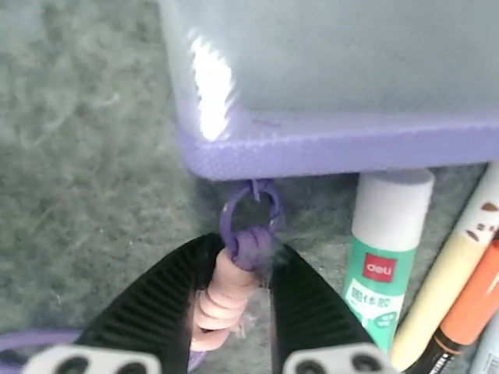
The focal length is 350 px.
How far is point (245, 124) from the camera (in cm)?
10.7
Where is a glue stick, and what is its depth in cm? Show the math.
Pixel: (386, 242)
Endpoints: (352, 247), (412, 262)
Apparent span = √((412 - 352)² + (262 - 247)²) = 62 px
True span ≈ 1.8 cm
Depth = focal length · true span / apparent span = 350 · 1.8 / 62 = 10.2 cm
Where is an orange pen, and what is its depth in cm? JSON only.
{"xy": [472, 305], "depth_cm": 12.0}
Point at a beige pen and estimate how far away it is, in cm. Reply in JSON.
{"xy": [444, 289], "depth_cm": 11.9}
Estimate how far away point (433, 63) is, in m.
0.100
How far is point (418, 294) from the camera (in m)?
0.128
